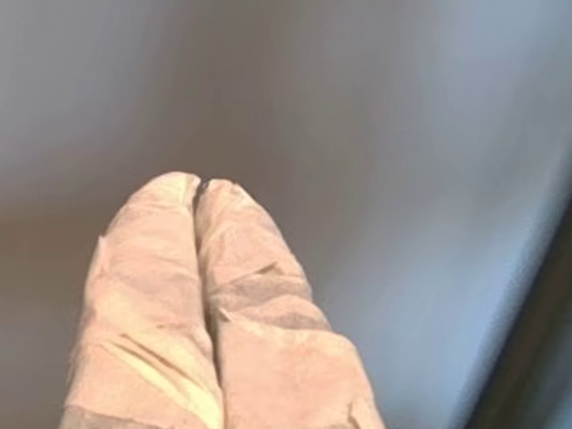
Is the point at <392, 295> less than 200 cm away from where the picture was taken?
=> yes
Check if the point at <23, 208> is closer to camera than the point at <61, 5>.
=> no
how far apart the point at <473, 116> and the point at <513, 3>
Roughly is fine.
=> about 10 cm
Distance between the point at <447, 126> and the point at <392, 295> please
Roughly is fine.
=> about 20 cm
